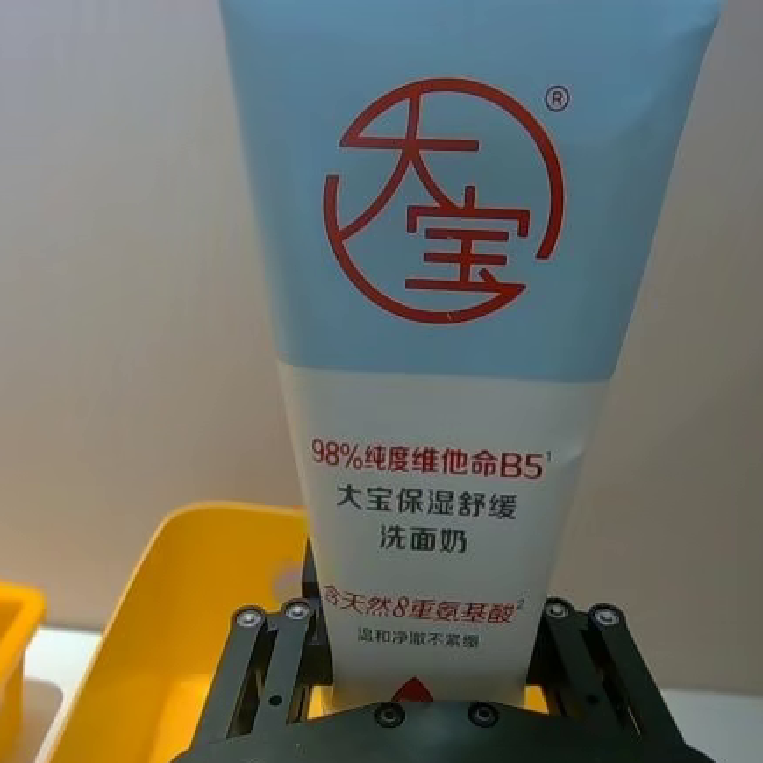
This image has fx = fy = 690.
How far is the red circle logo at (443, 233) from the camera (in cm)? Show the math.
Physical size ~ 3.0 cm
Opposite edges: (443, 79), (443, 323)
Size in the image = 323 - 79 = 244 px
Depth = focal length * physical size / size in the image = 690 * 3.0 / 244 = 8.5 cm
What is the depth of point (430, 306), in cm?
9.2
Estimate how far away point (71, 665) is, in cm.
40.7
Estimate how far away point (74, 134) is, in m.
0.341
